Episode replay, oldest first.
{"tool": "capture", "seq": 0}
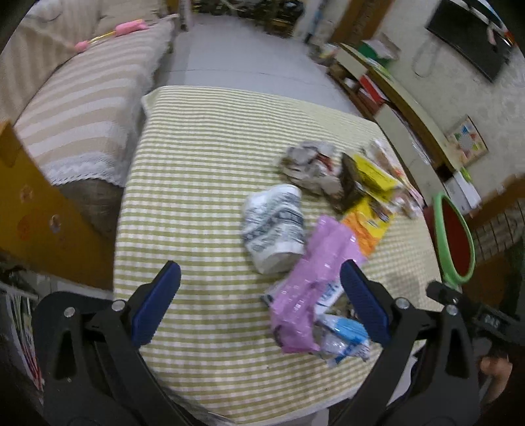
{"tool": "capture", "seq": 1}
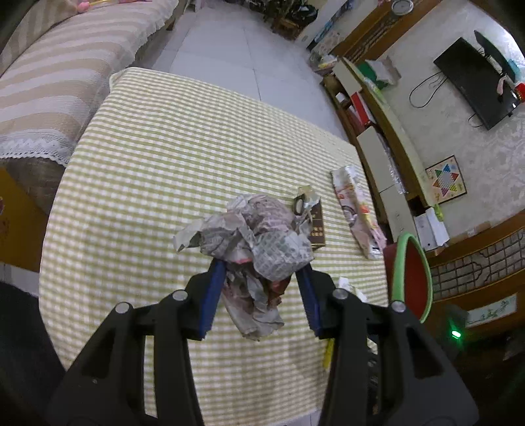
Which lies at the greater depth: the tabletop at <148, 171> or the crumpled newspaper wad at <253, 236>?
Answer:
The tabletop.
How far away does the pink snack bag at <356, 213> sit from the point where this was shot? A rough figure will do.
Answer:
About 0.32 m.
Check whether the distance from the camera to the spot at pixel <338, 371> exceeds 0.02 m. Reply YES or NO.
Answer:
YES.
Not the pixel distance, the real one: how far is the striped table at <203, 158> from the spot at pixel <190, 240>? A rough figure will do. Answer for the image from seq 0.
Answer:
About 0.12 m.
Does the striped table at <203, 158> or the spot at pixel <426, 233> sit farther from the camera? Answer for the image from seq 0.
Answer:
The spot at pixel <426, 233>.
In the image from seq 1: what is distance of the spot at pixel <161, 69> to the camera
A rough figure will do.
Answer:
About 0.87 m.
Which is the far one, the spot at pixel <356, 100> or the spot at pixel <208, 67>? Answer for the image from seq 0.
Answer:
The spot at pixel <356, 100>.
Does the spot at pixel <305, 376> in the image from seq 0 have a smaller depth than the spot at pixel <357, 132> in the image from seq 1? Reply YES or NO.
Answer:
YES.
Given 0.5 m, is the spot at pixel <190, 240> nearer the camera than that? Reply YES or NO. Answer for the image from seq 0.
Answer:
YES.
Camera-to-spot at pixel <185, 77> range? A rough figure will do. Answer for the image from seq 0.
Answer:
About 1.10 m.
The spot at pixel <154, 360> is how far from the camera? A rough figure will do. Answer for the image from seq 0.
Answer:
About 0.13 m.
